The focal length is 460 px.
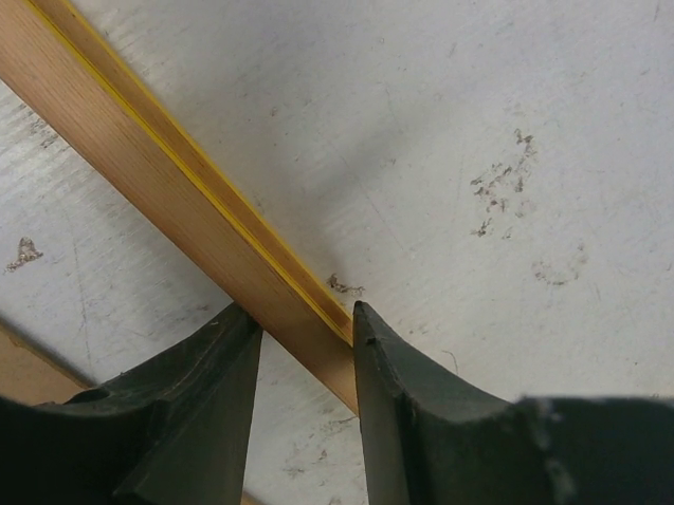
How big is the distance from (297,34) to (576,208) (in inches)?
4.73

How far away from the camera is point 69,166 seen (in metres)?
0.120

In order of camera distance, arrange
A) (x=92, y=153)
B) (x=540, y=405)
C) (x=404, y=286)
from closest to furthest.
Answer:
(x=540, y=405), (x=92, y=153), (x=404, y=286)

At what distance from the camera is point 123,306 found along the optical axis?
138 millimetres

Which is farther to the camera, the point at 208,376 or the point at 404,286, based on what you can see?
the point at 404,286

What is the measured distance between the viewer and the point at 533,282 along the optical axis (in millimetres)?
183

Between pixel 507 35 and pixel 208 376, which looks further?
pixel 507 35

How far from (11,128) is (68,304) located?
52 millimetres

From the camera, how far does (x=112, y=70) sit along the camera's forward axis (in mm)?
111

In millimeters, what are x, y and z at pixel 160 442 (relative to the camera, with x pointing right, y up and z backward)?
(-24, -26, -60)

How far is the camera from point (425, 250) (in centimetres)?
16.3

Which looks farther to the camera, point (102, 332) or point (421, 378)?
point (102, 332)

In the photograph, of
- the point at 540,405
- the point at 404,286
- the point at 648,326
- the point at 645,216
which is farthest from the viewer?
the point at 648,326

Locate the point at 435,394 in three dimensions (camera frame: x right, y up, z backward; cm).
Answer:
(1.6, -2.3, -7.5)

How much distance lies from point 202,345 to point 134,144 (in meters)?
0.050

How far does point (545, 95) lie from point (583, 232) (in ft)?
0.192

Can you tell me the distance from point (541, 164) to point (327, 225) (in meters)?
0.079

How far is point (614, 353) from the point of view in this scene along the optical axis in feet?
0.701

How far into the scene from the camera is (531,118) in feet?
0.507

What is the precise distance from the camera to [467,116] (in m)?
0.147

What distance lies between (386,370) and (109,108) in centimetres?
8.3

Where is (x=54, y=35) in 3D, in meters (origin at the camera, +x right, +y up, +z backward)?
(-0.060, 0.046, -0.095)

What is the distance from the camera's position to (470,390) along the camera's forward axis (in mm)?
78
